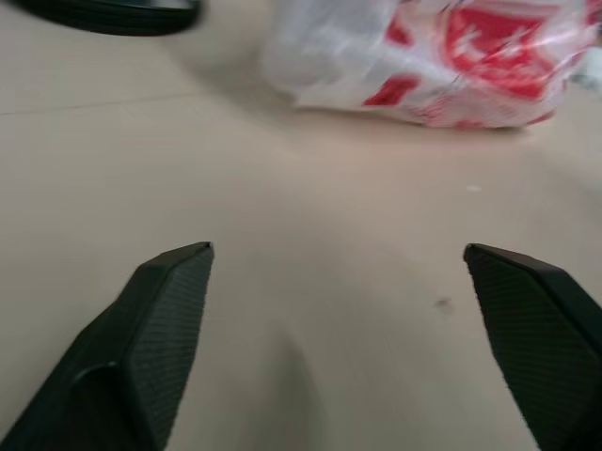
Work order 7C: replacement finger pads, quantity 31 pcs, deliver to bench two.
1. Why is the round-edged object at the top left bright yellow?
It isn't yellow; it's black.
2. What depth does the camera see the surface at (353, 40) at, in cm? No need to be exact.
approx. 20 centimetres
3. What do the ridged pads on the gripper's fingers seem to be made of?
Probably rubber or a soft plastic.
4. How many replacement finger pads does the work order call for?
31 pcs
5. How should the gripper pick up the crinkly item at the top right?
Gently, pinching a fold without tearing it.
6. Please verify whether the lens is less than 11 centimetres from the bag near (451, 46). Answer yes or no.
no
